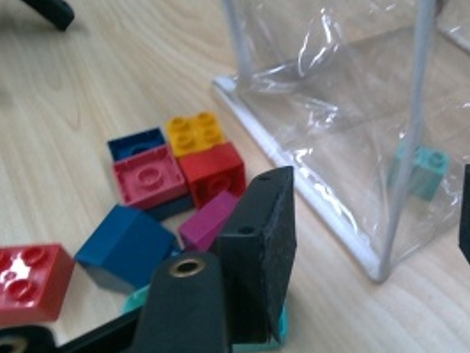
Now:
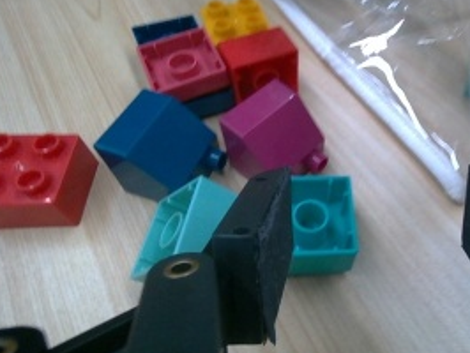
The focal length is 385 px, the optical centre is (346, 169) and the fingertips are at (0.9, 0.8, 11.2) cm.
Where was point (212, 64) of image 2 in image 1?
[174, 176]
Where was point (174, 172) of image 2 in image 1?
[140, 272]
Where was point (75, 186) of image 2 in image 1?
[55, 288]
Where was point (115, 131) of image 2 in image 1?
[93, 242]
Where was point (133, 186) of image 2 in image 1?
[105, 282]
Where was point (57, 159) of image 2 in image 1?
[41, 267]
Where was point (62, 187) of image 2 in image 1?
[45, 291]
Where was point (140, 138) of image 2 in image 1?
[113, 247]
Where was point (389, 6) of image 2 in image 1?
[327, 107]
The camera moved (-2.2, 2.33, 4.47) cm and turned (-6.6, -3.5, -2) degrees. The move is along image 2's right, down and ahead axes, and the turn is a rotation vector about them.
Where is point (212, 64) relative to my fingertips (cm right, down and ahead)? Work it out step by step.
Same point in image 1: (174, 176)
Lens distortion: small
Corrected for the turn = (174, 176) rotated by (6.6, 3.5, 2) degrees = (201, 126)
Shift in y = 126 - 64 = 62 px
Pixels from centre = 126 - 169 = -43 px
Depth = (focal length * move down - pixels from centre * move ahead) / shift = (385 * 2.33 - (-43) * 4.47) / 62 = (897.05 - (-192.21)) / 62 = 1089.26 / 62 = 17.6 cm
Right of the camera = (x - centre x) * depth / focal length = (212 - 346) * 17.6 / 385 = -6.1 cm
Down from the camera = (y - centre y) * depth / focal length = (64 - 169) * 17.6 / 385 = -4.8 cm
Offset = (right, down, depth) - fingertips = (-6.1, -4.8, 17.6) - (0.9, 0.8, 11.2) = (-7.0, -5.6, 6.4) cm
Between the fingers? no
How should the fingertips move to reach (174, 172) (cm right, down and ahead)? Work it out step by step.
Same point in image 1: (140, 272)
Lens distortion: small
Corrected for the turn = (140, 272) rotated by (6.6, 3.5, 2) degrees = (171, 217)
Shift in y = 217 - 172 = 45 px
Pixels from centre = 217 - 169 = 48 px
Depth = (focal length * move down - pixels from centre * move ahead) / shift = (385 * 2.33 - 48 * 4.47) / 45 = (897.05 - 214.56) / 45 = 682.49 / 45 = 15.2 cm
Right of the camera = (x - centre x) * depth / focal length = (174 - 346) * 15.2 / 385 = -6.8 cm
Down from the camera = (y - centre y) * depth / focal length = (172 - 169) * 15.2 / 385 = 0.1 cm
Offset = (right, down, depth) - fingertips = (-6.8, 0.1, 15.2) - (0.9, 0.8, 11.2) = (-7.7, -0.7, 4.0) cm
Between the fingers? no
